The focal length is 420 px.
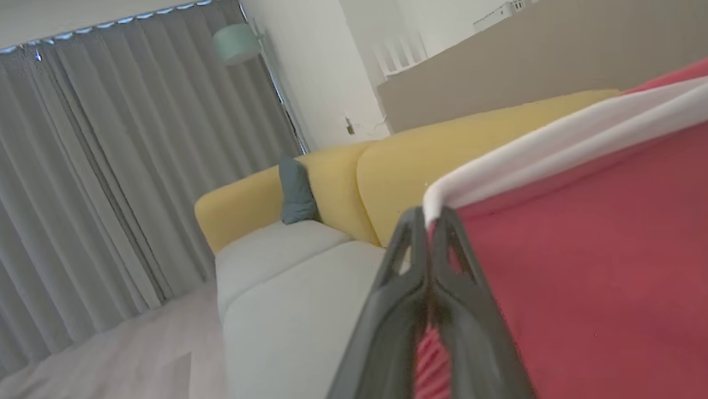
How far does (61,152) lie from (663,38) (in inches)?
146.27

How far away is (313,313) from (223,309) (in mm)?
640

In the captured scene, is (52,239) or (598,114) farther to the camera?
(52,239)

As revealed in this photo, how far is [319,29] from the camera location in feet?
7.324

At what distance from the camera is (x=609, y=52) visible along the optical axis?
769 millimetres

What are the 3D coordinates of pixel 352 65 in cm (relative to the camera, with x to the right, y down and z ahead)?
(-0.5, -64.3, 201.7)

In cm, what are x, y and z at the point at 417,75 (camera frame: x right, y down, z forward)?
(23.7, -46.3, 153.7)

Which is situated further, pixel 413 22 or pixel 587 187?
pixel 413 22

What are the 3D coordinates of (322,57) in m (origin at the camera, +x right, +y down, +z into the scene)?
(-0.170, -0.791, 2.353)

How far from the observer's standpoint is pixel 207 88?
3575mm

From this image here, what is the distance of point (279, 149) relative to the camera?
3747mm

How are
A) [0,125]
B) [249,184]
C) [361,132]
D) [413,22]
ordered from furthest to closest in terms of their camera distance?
[0,125] → [249,184] → [361,132] → [413,22]

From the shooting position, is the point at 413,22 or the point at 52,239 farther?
the point at 52,239

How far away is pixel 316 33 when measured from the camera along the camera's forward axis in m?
2.279

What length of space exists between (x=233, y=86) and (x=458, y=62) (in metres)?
2.747

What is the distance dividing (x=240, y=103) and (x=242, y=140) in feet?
1.007

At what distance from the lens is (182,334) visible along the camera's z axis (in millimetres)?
2605

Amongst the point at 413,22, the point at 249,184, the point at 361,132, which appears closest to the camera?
the point at 413,22

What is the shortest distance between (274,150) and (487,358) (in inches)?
148.05

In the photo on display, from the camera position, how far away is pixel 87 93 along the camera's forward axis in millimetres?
3343

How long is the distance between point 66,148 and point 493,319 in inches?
151.67

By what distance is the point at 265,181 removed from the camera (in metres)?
2.761

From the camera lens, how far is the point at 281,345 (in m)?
1.000
